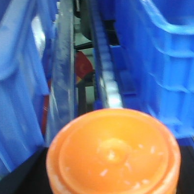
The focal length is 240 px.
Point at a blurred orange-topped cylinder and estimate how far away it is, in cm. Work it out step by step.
Location: (113, 158)
Endpoints: (46, 165), (180, 165)
Size in pixels = 180 − 46 = 134 px
Physical size ≈ 4.6 cm
Depth = focal length × physical size / size in pixels = 240 × 4.6 / 134 = 8.2 cm
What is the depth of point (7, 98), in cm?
22.5
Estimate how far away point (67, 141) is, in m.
0.089
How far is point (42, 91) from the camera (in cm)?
37.8
